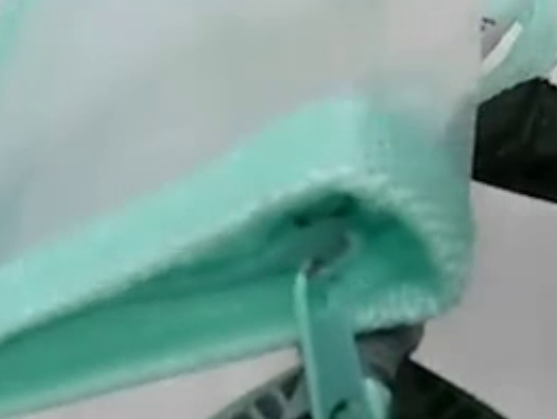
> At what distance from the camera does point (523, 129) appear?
approximately 5.8 inches
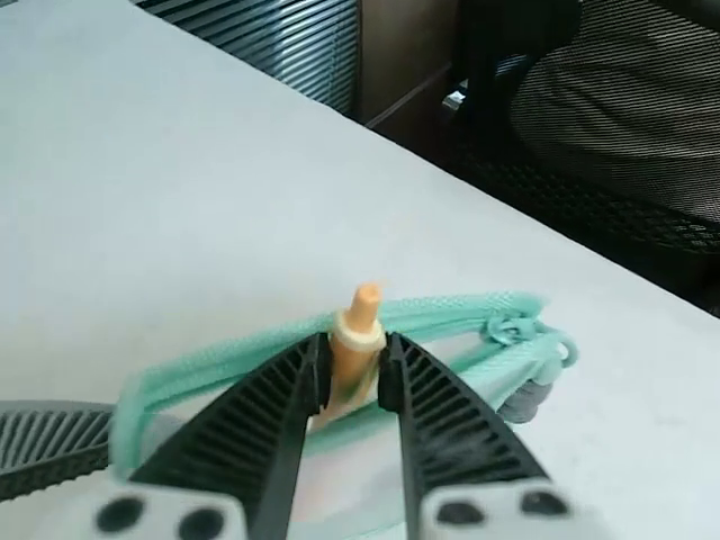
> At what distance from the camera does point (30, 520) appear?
approximately 10.2 inches
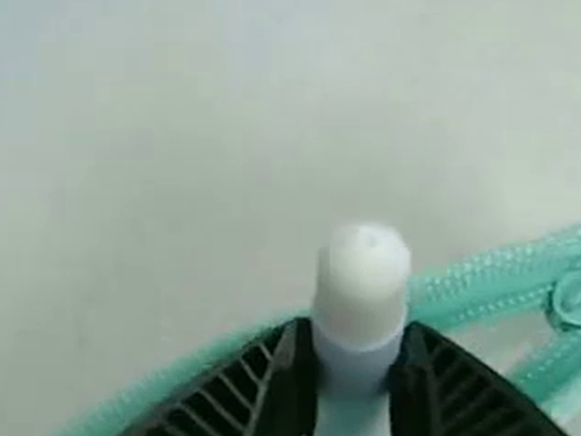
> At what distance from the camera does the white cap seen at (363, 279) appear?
approximately 5.0 inches
